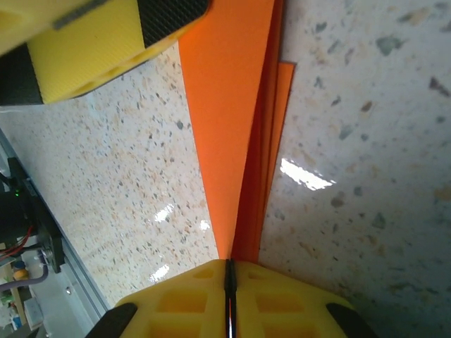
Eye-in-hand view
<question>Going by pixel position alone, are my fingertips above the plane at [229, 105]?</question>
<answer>no</answer>
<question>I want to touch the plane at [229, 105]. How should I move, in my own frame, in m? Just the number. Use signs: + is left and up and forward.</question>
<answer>[0.001, 0.054, 0.013]</answer>
